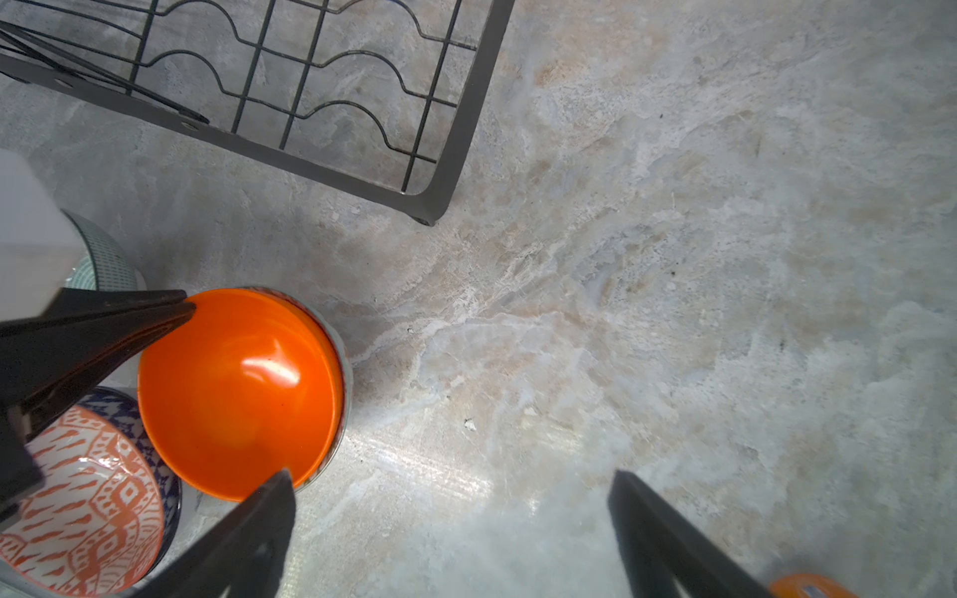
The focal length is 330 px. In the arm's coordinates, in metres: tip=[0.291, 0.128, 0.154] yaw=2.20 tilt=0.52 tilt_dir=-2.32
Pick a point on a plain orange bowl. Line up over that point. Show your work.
Plain orange bowl: pixel (240, 376)
Spot straight below the gripper: (472, 385)
Offset right in the picture ~ -0.146 m
Offset up in the picture ~ 0.010 m
Picture right, in the arm's axes = (cos(yaw), sin(yaw)) = (cos(2.20), sin(2.20)) = (-0.589, 0.808)
Picture up, in the arm's axes = (-sin(yaw), cos(yaw)) = (-0.808, -0.589)
Move = offset right * picture right + offset up * picture up = -0.146 * (-0.589, 0.808) + 0.010 * (-0.808, -0.589) = (0.078, -0.124) m
Target = tip + move = (0.291, 0.128) + (0.078, -0.124) = (0.369, 0.004) m
Length of the move = sqrt(0.078**2 + (-0.124)**2) = 0.146 m
Lined up before the move (within 0.02 m)? 0.146 >= 0.02, so no
